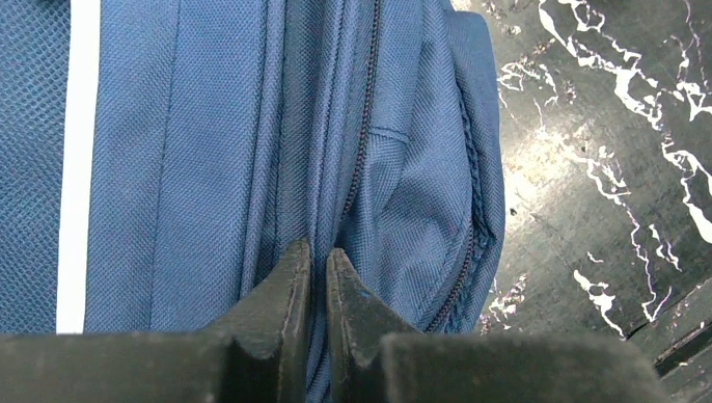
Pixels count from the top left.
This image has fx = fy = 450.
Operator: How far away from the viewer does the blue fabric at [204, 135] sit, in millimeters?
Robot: The camera is 128 millimeters from the blue fabric at [204, 135].
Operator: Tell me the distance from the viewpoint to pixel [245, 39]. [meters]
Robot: It's 0.123 meters away.
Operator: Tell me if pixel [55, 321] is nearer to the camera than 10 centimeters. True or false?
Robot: False
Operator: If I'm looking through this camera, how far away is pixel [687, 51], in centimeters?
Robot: Roughly 23.3 centimeters from the viewpoint.
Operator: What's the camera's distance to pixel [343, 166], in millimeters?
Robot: The depth is 138 millimeters.
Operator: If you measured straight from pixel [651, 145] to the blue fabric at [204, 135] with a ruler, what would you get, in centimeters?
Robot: Roughly 21.9 centimeters.
